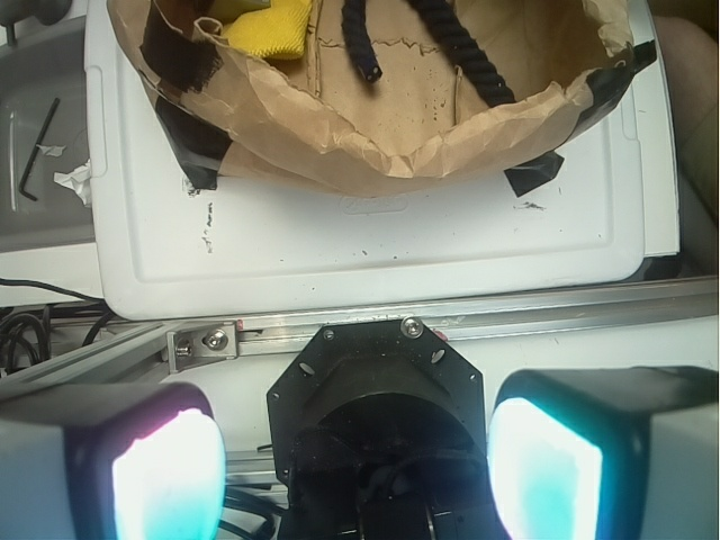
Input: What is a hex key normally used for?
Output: Turning hex socket screws
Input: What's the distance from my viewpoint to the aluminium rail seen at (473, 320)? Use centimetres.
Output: It's about 28.3 cm away.
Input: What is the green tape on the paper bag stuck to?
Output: The tape on the paper bag is black, not green, and it is stuck to the bag and the white surface beneath it.
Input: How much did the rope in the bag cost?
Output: Can't tell from the photo
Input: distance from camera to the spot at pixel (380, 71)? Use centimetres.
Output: That's 27.4 cm.
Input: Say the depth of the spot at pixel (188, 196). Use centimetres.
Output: It's about 29.0 cm away.
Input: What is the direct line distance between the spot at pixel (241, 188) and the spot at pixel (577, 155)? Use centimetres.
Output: 26.8 cm
